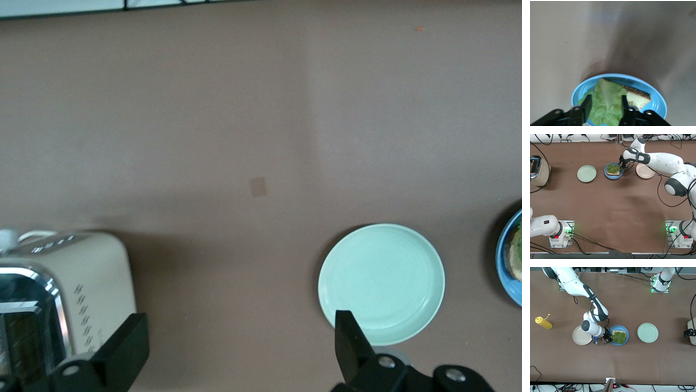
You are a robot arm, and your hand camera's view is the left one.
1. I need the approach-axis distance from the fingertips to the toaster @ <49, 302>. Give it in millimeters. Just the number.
169
